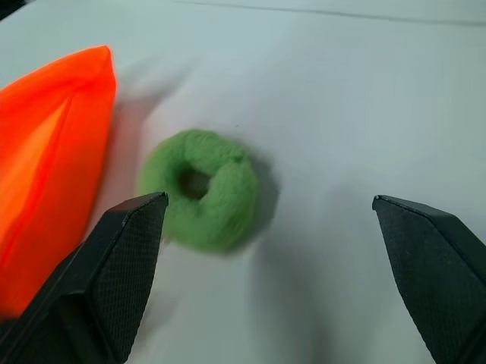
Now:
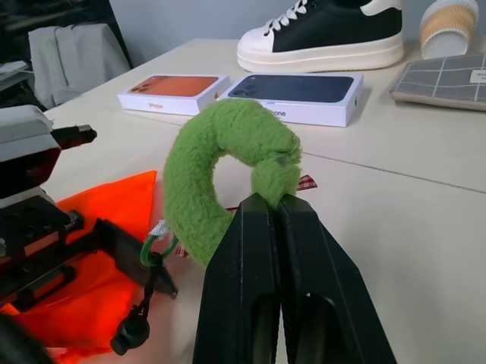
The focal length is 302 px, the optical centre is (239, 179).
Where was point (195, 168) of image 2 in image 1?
moved
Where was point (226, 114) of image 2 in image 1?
moved
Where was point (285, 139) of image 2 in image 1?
moved
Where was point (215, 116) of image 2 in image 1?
moved
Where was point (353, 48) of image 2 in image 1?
out of view
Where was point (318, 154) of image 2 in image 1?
[387, 11]
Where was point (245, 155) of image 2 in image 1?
moved
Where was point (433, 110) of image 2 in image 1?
out of view
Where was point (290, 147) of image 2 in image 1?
moved
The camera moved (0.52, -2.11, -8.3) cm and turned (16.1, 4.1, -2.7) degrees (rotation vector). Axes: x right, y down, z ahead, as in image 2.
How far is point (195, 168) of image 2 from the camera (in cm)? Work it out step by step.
In image 1: it moved, so can't triangulate
Estimated depth ≈ 10.3 cm
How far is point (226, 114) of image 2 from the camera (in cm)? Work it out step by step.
In image 1: it moved, so can't triangulate
Estimated depth ≈ 10.4 cm
